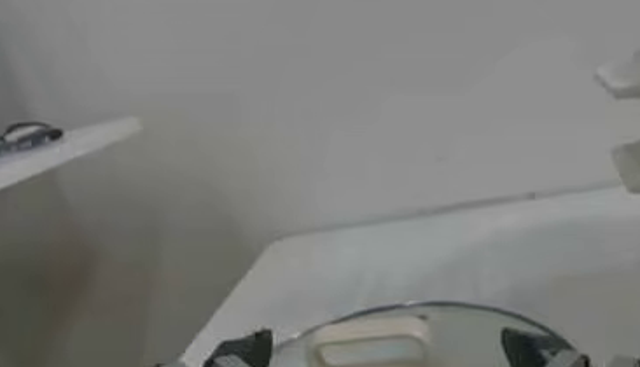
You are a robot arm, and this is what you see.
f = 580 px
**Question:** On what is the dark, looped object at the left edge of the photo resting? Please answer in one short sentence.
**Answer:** It is resting on a white, shelf-like surface.

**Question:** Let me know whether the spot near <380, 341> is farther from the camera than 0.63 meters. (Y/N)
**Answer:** N

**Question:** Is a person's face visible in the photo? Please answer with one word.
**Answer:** No

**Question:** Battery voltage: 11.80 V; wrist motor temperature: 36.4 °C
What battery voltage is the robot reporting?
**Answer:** 11.80 V

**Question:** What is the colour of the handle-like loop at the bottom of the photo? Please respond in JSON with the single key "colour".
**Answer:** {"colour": "cream"}

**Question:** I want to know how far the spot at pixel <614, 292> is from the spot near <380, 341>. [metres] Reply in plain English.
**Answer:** Approximately 0.223 meters.

